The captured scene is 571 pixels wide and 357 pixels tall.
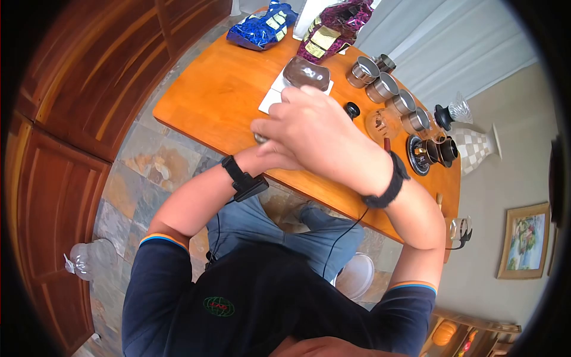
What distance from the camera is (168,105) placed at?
333 mm

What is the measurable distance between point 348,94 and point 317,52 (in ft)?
0.505

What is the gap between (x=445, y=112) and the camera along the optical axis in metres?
0.404

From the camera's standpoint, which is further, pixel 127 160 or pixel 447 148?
pixel 127 160

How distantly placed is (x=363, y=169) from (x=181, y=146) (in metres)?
1.130

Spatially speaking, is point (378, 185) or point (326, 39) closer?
point (378, 185)

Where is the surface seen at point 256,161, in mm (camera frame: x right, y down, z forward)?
(-45, -31, 294)

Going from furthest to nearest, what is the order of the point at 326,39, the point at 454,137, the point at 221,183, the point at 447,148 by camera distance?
the point at 454,137
the point at 447,148
the point at 326,39
the point at 221,183

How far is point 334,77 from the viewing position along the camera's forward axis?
0.481 metres

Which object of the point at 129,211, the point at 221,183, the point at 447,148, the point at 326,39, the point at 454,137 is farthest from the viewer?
the point at 454,137

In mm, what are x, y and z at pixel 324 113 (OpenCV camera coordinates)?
(40, -68, 173)

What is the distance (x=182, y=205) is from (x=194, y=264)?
3.007 feet

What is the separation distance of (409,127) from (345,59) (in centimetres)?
31.3

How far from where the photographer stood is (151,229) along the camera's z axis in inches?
9.42

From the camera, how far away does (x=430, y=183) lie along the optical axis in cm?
51.8

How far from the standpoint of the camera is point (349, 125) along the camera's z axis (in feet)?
0.595

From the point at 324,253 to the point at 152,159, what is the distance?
3.702ft

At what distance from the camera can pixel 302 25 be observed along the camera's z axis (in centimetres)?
41.3

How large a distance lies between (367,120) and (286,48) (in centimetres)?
31.6

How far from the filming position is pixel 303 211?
1058 millimetres

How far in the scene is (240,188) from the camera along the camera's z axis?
0.306m

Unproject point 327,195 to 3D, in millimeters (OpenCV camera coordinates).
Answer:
(96, 32, 400)

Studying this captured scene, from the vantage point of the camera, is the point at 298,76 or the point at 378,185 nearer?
the point at 378,185
